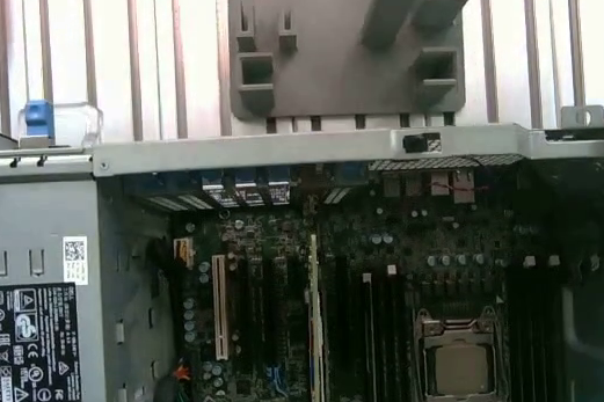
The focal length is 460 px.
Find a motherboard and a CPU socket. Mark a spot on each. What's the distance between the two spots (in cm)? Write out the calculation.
Motherboard: pixel (424, 356), depth ≈ 38.4 cm
CPU socket: pixel (460, 385), depth ≈ 38.2 cm
Difference across the image ≈ 3.8 cm
Depth difference = 38.4 − 38.2 = 0.2 cm
Total distance = √(difference across the image² + depth difference²) = √(3.8² + 0.2²) = 3.8 cm
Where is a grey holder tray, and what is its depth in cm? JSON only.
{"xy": [329, 41], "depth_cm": 40.4}
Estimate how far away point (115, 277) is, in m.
0.267
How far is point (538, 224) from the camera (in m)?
0.389
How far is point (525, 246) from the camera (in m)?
0.388
